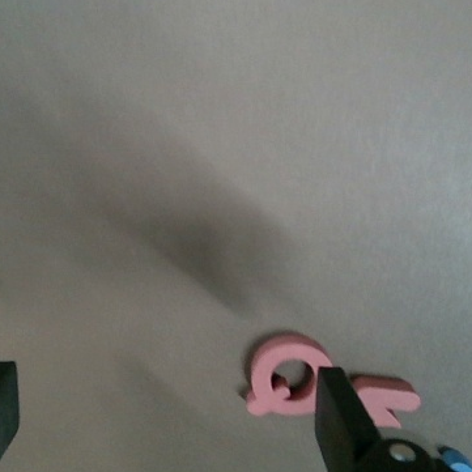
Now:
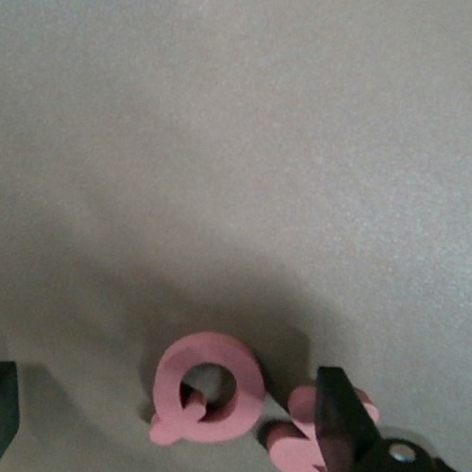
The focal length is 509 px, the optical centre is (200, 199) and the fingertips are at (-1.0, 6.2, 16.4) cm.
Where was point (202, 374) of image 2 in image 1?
[288, 366]
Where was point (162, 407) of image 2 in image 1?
[257, 388]
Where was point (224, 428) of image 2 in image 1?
[303, 405]
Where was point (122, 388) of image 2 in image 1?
[226, 374]
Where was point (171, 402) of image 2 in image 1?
[264, 385]
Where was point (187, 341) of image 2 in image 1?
[277, 343]
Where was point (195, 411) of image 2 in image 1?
[282, 392]
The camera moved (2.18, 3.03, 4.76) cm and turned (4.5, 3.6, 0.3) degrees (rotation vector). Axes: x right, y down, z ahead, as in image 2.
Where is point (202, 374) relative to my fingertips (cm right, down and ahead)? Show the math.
In image 1: (288, 366)
Lens distortion: small
Without the rotation = (288, 366) rotated by (-4.5, -3.6, -0.3) degrees = (258, 409)
Parallax in x = 258 - 202 = 56 px
Pixels from centre = 258 - 200 = 58 px
Depth = (focal length × move right - pixels from centre × move ahead) / parallax = (509 × 2.18 - 58 × 4.76) / 56 = (1109.62 - 276.08) / 56 = 833.54 / 56 = 14.9 cm
Right of the camera = (x - centre x) × depth / focal length = (202 - 200) × 14.9 / 509 = 0.1 cm
Down from the camera = (y - centre y) × depth / focal length = (374 - 199) × 14.9 / 509 = 5.1 cm
Offset = (right, down, depth) - fingertips = (0.1, 5.1, 14.9) - (-1.0, 6.2, 16.4) = (1.1, -1.1, -1.5) cm
Between the fingers? maybe
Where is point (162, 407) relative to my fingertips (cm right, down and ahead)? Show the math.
In image 1: (257, 388)
Lens distortion: small
Without the rotation = (257, 388) rotated by (-4.5, -3.6, -0.3) degrees = (227, 434)
Parallax in x = 227 - 162 = 65 px
Pixels from centre = 227 - 200 = 27 px
Depth = (focal length × move right - pixels from centre × move ahead) / parallax = (509 × 2.18 - 27 × 4.76) / 65 = (1109.62 - 128.52) / 65 = 981.1 / 65 = 15.1 cm
Right of the camera = (x - centre x) × depth / focal length = (162 - 200) × 15.1 / 509 = -1.1 cm
Down from the camera = (y - centre y) × depth / focal length = (407 - 199) × 15.1 / 509 = 6.2 cm
Offset = (right, down, depth) - fingertips = (-1.1, 6.2, 15.1) - (-1.0, 6.2, 16.4) = (-0.1, 0.0, -1.3) cm
Between the fingers? yes
